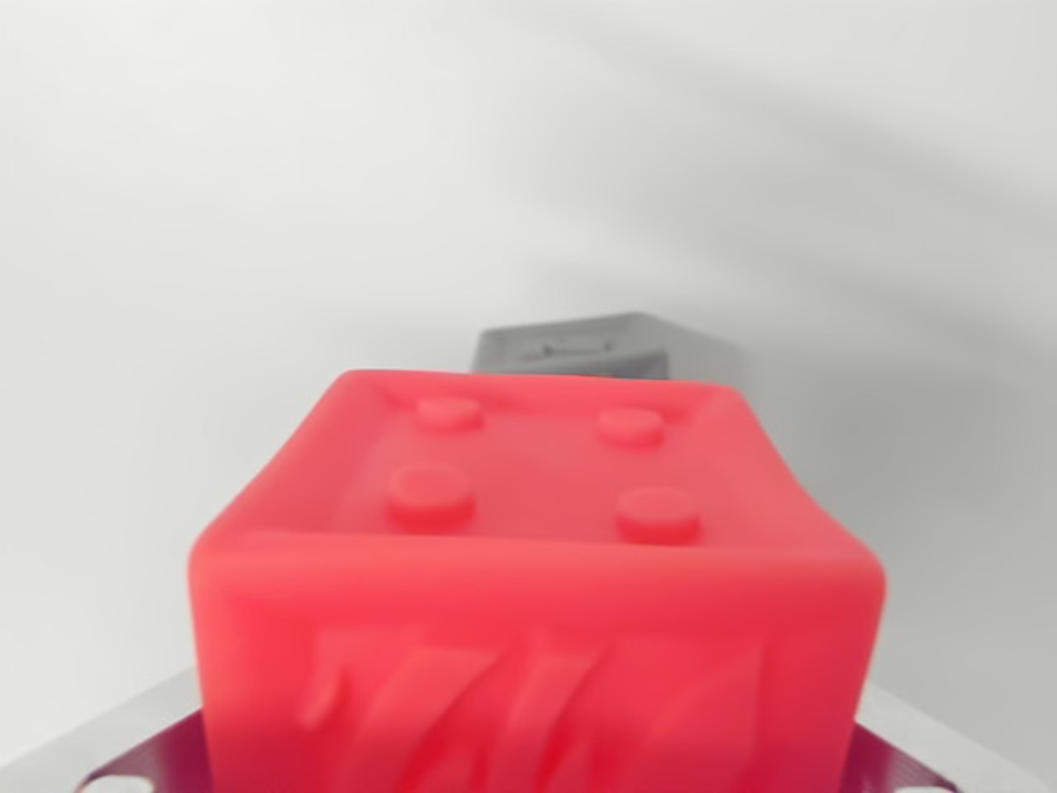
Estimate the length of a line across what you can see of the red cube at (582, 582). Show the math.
True span ≈ 5.6 cm
Edges: (192, 582), (882, 582)
Span in the image = 882 - 192 = 690 px
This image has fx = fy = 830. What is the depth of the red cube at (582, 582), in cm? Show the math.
Depth = focal length · true span / span in the image = 830 · 5.6 / 690 = 6.7 cm
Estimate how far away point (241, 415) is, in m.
0.281
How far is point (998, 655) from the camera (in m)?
0.309
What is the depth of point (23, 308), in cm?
27.1
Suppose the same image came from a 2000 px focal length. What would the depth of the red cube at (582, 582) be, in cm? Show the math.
Depth = focal length · true span / span in the image = 2000 · 5.6 / 690 = 16.2 cm
